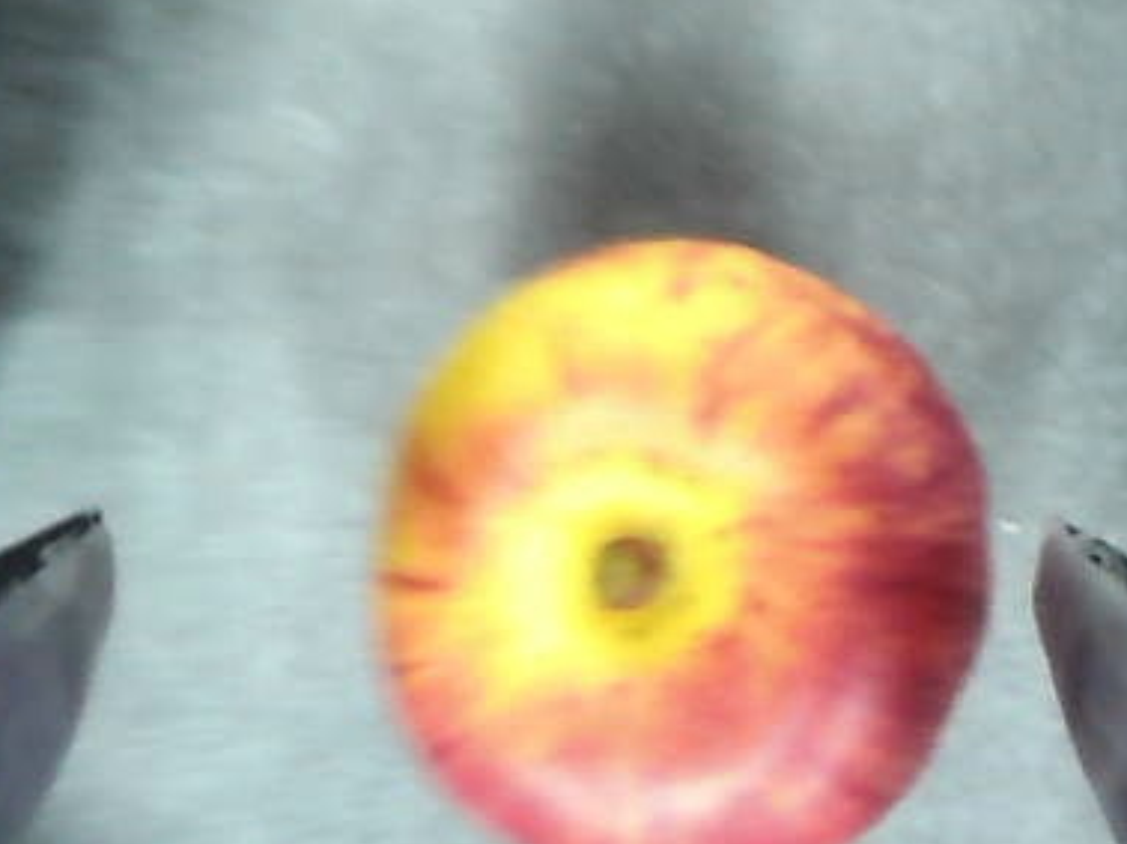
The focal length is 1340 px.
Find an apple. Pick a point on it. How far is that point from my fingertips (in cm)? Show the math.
Where the fingertips would meet: pixel (616, 613), depth ≈ 12.3 cm
Apple: pixel (678, 568), depth ≈ 13.9 cm
Ahead = object depth - fingertip depth = 13.9 - 12.3 = 1.6 cm
Right of the fingertips ≈ 0.7 cm
Down from the fingertips ≈ -0.1 cm
Straight-line distance = √(ahead² + right² + down²) = √(1.6² + 0.7² + (-0.1)²) = 1.7 cm
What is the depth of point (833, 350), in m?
0.139
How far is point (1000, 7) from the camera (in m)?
0.203
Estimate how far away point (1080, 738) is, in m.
0.126
